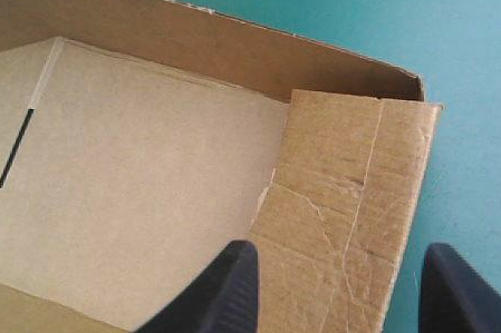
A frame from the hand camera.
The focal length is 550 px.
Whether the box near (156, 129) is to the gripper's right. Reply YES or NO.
NO.
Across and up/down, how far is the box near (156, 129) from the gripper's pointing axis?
Move the gripper 0.121 m to the left and 0.055 m down.
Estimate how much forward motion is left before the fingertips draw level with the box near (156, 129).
0.249 m or so.
